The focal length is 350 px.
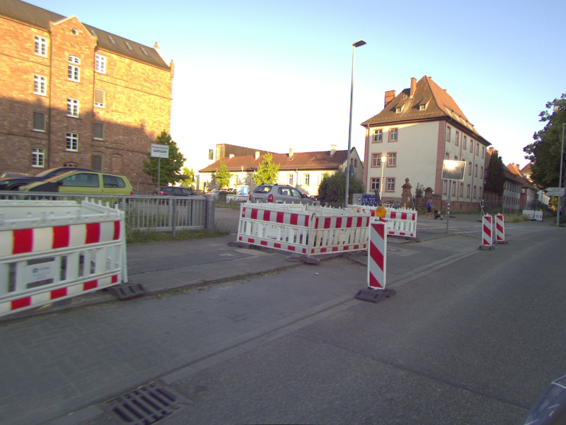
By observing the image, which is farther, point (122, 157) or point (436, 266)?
point (122, 157)

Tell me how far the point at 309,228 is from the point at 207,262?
8.03 feet

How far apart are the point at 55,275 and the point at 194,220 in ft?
17.0

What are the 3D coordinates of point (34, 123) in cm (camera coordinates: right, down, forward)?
(-2685, -925, 3771)

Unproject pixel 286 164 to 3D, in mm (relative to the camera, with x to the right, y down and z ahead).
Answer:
(530, -7947, 61037)

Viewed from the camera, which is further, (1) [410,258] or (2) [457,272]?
(1) [410,258]

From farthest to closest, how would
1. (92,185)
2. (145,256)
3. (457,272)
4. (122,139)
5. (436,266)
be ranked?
(122,139) → (92,185) → (436,266) → (457,272) → (145,256)

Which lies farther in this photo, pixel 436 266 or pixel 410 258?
pixel 410 258

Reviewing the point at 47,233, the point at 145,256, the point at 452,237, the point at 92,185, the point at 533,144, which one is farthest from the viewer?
the point at 533,144

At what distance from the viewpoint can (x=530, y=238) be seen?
1670 centimetres

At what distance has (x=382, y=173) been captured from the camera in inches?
1909

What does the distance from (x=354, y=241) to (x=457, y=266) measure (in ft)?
8.46

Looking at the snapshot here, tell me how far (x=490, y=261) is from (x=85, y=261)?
9740 mm

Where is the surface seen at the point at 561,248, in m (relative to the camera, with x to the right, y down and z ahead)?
(10.41, 1.28, 13.19)

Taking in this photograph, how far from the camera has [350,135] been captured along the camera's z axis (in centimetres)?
1612

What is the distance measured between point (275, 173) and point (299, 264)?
162 ft

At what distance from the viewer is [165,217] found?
34.4 ft

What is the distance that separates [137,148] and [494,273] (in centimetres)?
4579

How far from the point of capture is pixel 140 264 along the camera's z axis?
653 centimetres

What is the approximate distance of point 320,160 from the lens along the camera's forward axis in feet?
187

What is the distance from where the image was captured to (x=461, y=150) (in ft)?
158

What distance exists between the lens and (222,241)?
9705 mm

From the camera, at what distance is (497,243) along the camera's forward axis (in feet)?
46.9
